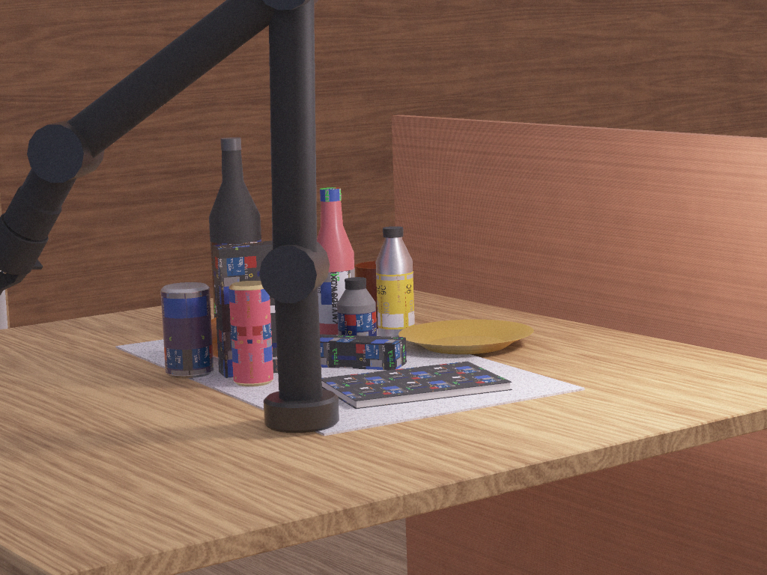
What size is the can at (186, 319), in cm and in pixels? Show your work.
Actual size ≈ 12.8 cm
Edges: (184, 282), (190, 377)
Size in the image = √((190 - 184)² + (377 - 282)²) = 95 px
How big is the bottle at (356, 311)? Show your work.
Actual size ≈ 8.0 cm
Edges: (356, 277), (356, 335)
Size in the image = 335 - 277 = 58 px
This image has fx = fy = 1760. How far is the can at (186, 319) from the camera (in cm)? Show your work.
Distance = focal length × actual size / size in the image = 1760 × 12.8 / 95 = 237.1 cm
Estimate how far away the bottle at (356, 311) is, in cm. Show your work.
Distance = focal length × actual size / size in the image = 1760 × 8.0 / 58 = 242.8 cm
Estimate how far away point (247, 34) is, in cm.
201.4
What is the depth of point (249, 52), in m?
5.25
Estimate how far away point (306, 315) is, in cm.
206.2
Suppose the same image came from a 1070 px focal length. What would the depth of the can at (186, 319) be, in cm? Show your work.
Distance = focal length × actual size / size in the image = 1070 × 12.8 / 95 = 144.2 cm
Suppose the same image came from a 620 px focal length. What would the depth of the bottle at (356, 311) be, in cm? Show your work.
Distance = focal length × actual size / size in the image = 620 × 8.0 / 58 = 85.5 cm
